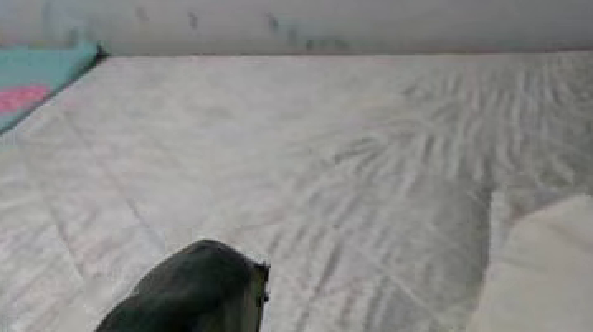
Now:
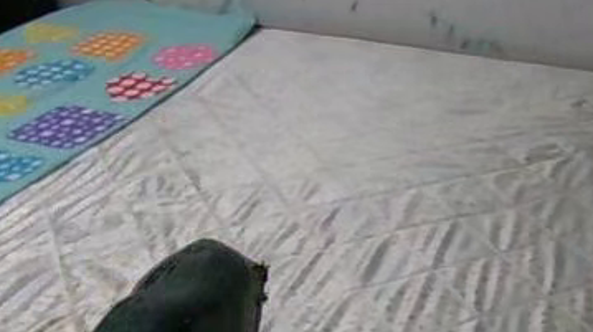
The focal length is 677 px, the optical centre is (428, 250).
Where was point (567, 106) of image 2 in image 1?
[397, 95]
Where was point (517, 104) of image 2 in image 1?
[346, 100]
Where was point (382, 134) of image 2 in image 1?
[192, 152]
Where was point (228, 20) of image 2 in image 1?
[70, 54]
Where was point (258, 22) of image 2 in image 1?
[103, 51]
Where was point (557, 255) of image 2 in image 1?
[333, 256]
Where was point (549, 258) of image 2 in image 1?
[323, 261]
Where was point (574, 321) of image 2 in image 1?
[325, 326]
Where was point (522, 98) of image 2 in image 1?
[353, 92]
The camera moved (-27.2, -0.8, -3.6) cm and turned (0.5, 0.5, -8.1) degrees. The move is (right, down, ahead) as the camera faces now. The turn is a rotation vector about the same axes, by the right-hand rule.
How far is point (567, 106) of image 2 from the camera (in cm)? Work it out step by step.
In image 1: (397, 95)
Lens distortion: small
Without the rotation = (397, 95) rotated by (-0.5, -0.5, 8.1) degrees = (413, 98)
Disparity in x = 413 − 567 = -154 px
Pixels from centre = 413 − 428 = -15 px
Depth = (focal length × move right − pixels from centre × move ahead) / disparity = (677 × (-27.2) − (-15) × (-3.6)) / (-154) = (-18414.4 − 54) / (-154) = -18468.4 / (-154) = 119.9 cm
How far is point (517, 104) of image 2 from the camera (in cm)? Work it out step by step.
In image 1: (346, 100)
Lens distortion: small
Without the rotation = (346, 100) rotated by (-0.5, -0.5, 8.1) degrees = (362, 96)
Disparity in x = 362 − 517 = -155 px
Pixels from centre = 362 − 428 = -66 px
Depth = (focal length × move right − pixels from centre × move ahead) / disparity = (677 × (-27.2) − (-66) × (-3.6)) / (-155) = (-18414.4 − 237.6) / (-155) = -18652 / (-155) = 120.3 cm
